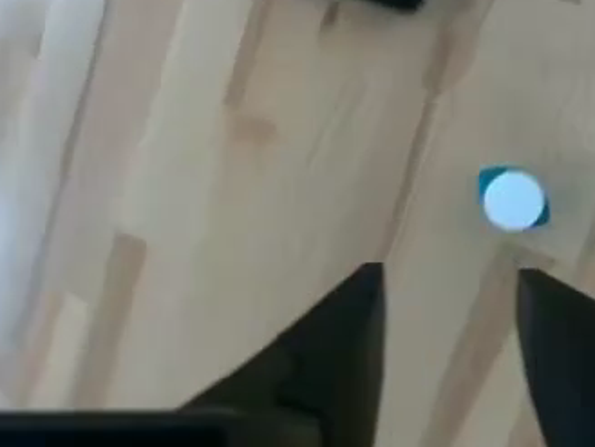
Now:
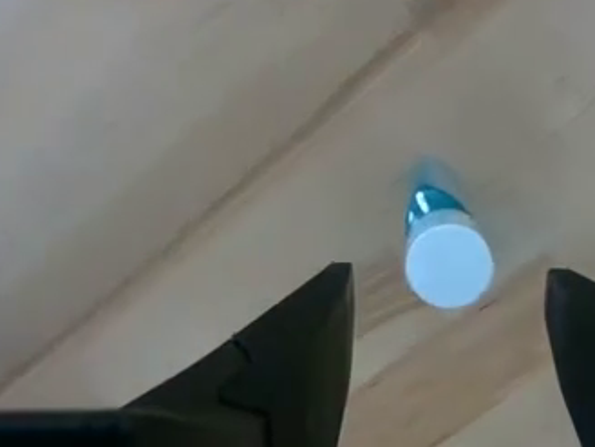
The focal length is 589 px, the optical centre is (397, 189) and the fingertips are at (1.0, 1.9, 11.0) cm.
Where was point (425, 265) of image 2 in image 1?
[497, 208]
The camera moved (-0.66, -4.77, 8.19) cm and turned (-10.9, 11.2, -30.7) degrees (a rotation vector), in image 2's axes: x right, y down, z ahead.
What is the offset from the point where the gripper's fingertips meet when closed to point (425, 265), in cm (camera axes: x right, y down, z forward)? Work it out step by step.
In image 1: (497, 208)
Lens distortion: small
Without the rotation = (497, 208) rotated by (10.9, -11.2, 30.7) degrees = (392, 119)
Parallax in y = 119 − 265 = -146 px
Pixels from centre = 119 − 189 = -70 px
Depth = (focal length × move down − pixels from centre × move ahead) / parallax = (589 × (-4.77) − (-70) × 8.19) / (-146) = (-2809.53 − (-573.3)) / (-146) = -2236.23 / (-146) = 15.3 cm
Right of the camera = (x − centre x) × depth / focal length = (425 − 397) × 15.3 / 589 = 0.7 cm
Down from the camera = (y − centre y) × depth / focal length = (265 − 189) × 15.3 / 589 = 2.0 cm
From the fingertips = (right, down, depth) − fingertips = (0.7, 2.0, 15.3) − (1.0, 1.9, 11.0) = (-0.3, 0.1, 4.3) cm
Between the fingers? no
